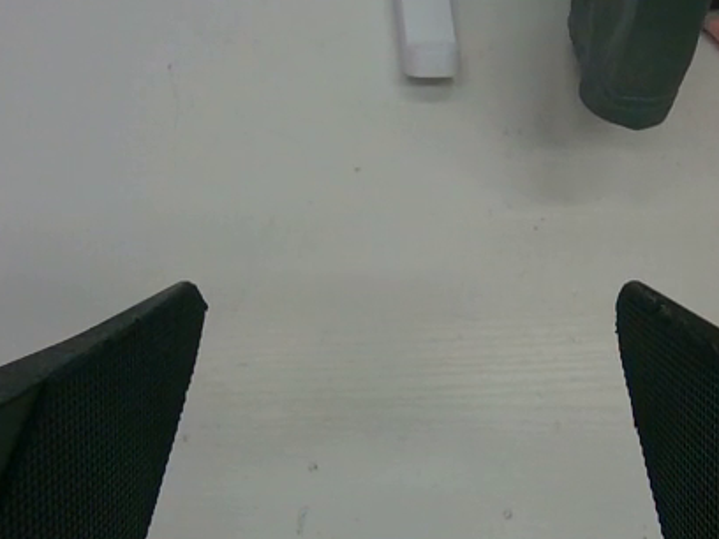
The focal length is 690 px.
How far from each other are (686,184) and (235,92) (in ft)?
0.86

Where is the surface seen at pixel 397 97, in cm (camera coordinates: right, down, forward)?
(2.2, -9.9, 39.0)

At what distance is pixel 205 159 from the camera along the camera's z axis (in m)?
0.38

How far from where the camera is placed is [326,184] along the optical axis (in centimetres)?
37.6

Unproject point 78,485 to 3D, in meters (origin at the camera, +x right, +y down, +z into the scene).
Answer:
(-0.039, 0.030, 0.104)

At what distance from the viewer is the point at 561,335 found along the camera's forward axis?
1.140 ft

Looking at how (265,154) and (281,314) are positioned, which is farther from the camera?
(265,154)

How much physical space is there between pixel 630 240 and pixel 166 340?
29.3 centimetres

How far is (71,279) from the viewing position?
36.5 cm

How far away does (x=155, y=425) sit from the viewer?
0.13 m

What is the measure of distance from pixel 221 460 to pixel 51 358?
0.24 metres

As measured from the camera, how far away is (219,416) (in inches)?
13.50

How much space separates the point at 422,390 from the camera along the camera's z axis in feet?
1.12

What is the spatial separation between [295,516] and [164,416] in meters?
0.21

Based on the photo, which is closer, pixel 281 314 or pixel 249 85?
pixel 281 314

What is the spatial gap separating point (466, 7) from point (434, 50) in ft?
0.18

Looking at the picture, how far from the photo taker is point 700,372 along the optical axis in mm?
100

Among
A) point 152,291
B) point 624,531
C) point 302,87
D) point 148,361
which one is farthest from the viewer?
point 302,87

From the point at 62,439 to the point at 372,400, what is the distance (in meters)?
0.25

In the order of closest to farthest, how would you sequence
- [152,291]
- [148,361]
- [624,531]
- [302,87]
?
1. [148,361]
2. [624,531]
3. [152,291]
4. [302,87]

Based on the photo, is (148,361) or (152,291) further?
(152,291)

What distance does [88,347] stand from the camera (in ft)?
0.36

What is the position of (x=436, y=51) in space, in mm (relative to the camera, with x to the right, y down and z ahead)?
(43, -122, 375)
